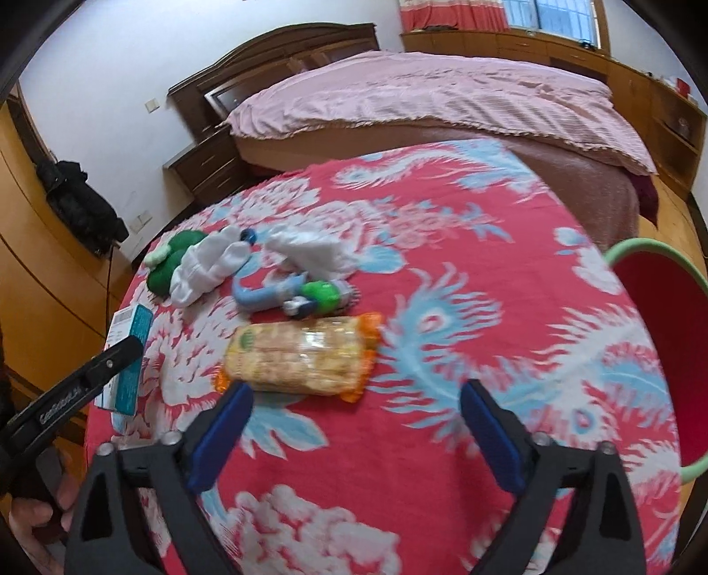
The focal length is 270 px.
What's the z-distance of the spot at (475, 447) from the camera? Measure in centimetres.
The spot at (475, 447) appears at a camera distance of 11.1 centimetres.
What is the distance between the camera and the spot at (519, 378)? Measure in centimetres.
The spot at (519, 378) has a depth from the camera of 12.3 centimetres.
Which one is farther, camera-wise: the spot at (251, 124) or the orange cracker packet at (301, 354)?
Of the spot at (251, 124) and the orange cracker packet at (301, 354), the one farther from the camera is the spot at (251, 124).
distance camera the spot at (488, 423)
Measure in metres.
Seen from the camera, the spot at (488, 423) lies at a depth of 0.082 metres.
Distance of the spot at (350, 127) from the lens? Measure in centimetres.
Relative to the camera, the spot at (350, 127) sits at a depth of 74.8 centimetres.
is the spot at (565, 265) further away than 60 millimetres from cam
yes
